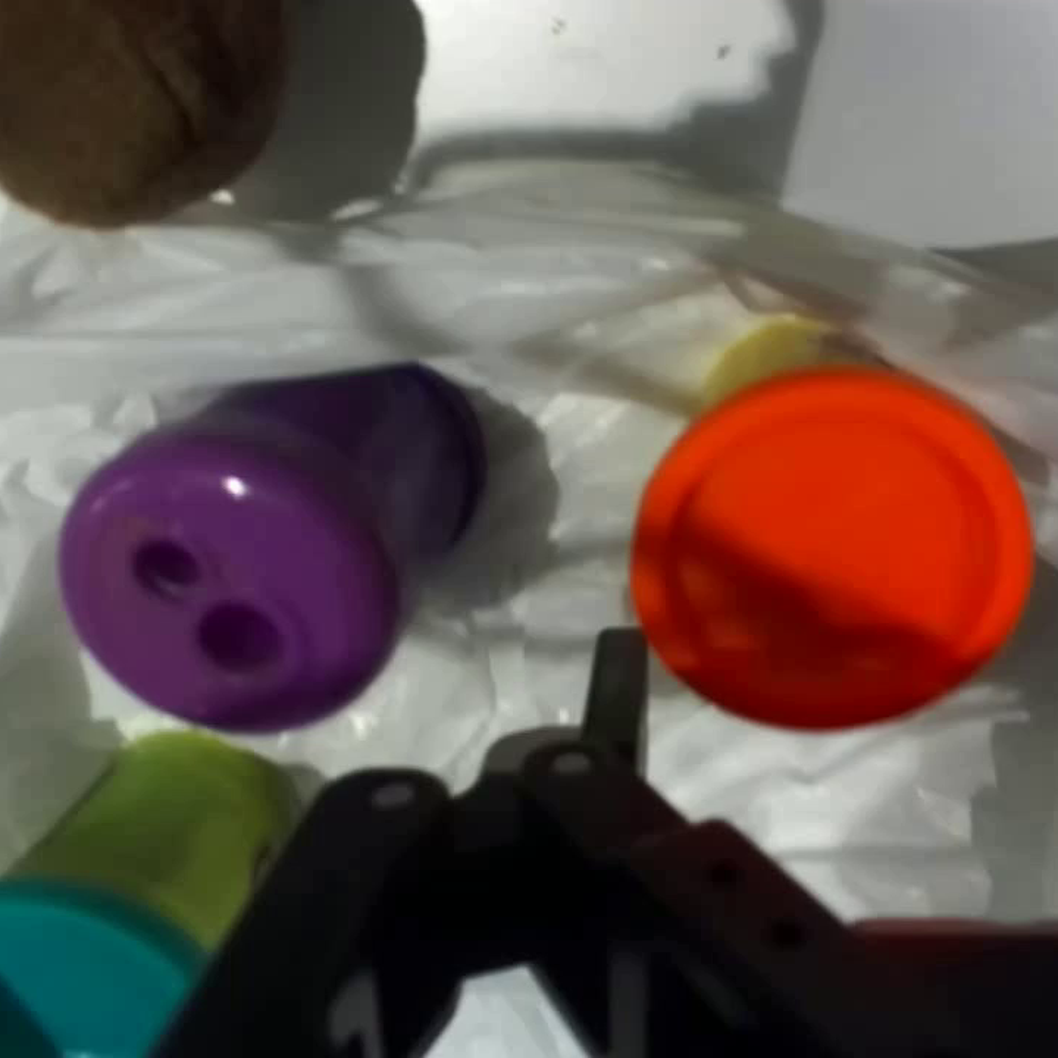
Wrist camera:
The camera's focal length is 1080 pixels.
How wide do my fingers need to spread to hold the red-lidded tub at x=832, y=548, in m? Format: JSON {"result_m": 0.050}
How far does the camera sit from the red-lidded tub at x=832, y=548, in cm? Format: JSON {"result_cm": 13.7}
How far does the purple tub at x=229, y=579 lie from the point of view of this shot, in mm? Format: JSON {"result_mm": 139}
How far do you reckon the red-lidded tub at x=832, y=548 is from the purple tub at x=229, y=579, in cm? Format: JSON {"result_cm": 7.8}
